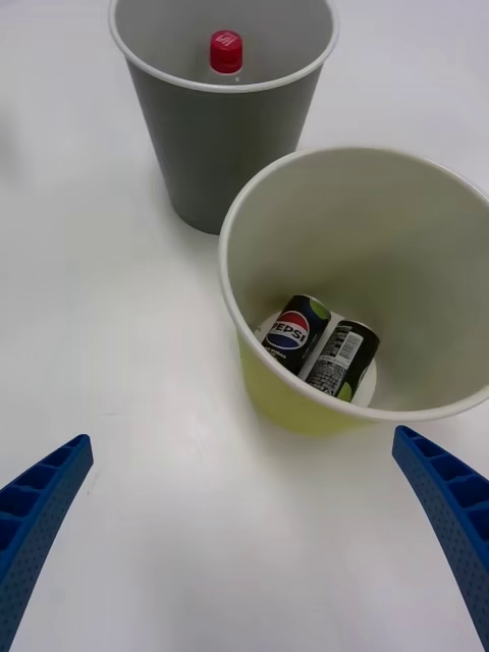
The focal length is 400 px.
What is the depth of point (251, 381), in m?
0.375
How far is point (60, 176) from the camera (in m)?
0.550
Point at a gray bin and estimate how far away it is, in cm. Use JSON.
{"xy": [194, 153], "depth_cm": 39.5}
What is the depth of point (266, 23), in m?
0.419
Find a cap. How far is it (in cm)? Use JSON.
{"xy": [226, 50], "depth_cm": 36.1}
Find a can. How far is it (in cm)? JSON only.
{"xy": [344, 361], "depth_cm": 39.4}
